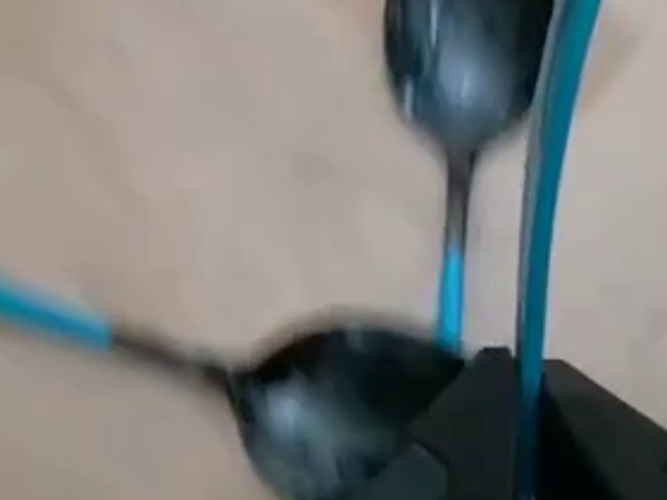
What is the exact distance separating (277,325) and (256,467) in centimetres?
3.4

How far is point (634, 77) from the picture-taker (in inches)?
7.30

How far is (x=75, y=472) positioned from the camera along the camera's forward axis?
0.582ft

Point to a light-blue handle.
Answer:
(530, 317)

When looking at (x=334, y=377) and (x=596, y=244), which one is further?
(x=596, y=244)

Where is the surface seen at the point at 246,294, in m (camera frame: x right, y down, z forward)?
(-0.019, 0.010, 0.184)

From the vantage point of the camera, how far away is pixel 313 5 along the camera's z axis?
205 millimetres

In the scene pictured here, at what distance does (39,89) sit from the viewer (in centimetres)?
20.9

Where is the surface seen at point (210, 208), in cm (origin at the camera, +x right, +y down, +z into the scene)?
(-2.8, -1.0, 19.2)

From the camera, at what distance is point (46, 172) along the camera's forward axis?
0.660ft

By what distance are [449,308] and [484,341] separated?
0.036ft

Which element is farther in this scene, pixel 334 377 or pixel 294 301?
pixel 294 301

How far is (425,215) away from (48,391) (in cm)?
9.4

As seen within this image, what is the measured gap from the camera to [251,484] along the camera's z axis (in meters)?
0.171

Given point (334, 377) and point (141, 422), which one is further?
point (141, 422)

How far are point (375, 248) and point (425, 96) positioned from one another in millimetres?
38

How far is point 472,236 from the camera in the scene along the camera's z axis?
180 mm

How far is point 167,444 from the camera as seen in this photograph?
0.578ft
